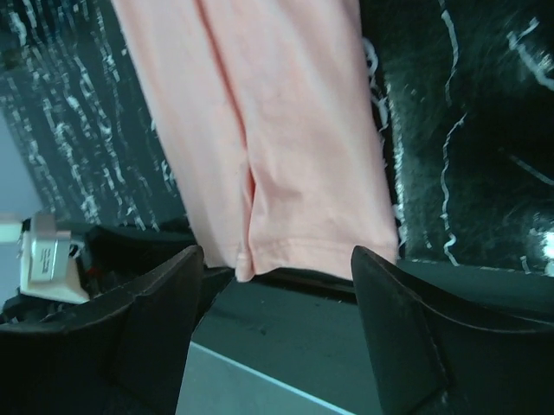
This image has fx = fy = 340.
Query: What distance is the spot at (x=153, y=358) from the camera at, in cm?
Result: 9 cm
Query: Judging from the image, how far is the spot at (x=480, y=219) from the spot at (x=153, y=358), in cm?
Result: 18 cm
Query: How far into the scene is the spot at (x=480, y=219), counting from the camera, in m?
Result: 0.18 m
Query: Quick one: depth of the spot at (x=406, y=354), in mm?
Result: 87 mm
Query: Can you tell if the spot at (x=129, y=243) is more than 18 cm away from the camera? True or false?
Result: true
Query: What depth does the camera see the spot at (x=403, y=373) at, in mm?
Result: 89 mm
